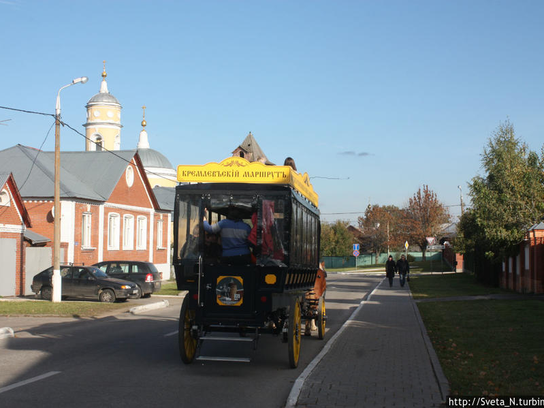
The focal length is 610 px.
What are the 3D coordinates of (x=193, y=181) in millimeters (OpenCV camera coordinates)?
(-1246, -357, 9754)

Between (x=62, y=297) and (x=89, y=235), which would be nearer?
(x=62, y=297)

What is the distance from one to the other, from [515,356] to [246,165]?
18.3 feet

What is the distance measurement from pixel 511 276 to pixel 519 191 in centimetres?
420

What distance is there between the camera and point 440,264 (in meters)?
72.0

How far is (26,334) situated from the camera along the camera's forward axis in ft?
44.7

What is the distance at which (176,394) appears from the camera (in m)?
7.63

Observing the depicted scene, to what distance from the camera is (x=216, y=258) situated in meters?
9.58

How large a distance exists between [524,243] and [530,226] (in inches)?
52.0

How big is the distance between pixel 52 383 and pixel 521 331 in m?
10.1

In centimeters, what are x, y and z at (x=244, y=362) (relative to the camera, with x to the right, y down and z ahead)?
(-47, 266, 1028)

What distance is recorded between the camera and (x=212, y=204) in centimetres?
953

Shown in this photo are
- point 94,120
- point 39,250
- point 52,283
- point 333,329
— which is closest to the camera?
point 333,329

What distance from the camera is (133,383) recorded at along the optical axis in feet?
27.0

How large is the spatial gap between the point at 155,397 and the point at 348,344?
5.73m

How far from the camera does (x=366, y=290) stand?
32651 mm

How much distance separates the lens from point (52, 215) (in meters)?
31.9

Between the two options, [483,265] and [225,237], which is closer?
[225,237]

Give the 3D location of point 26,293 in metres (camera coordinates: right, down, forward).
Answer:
(-10.76, 3.94, 26.79)

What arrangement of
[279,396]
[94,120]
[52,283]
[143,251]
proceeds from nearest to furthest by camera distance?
1. [279,396]
2. [52,283]
3. [143,251]
4. [94,120]

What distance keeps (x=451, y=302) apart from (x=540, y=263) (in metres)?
4.26

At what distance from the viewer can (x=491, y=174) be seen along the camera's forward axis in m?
37.2

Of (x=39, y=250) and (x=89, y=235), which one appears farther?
(x=89, y=235)
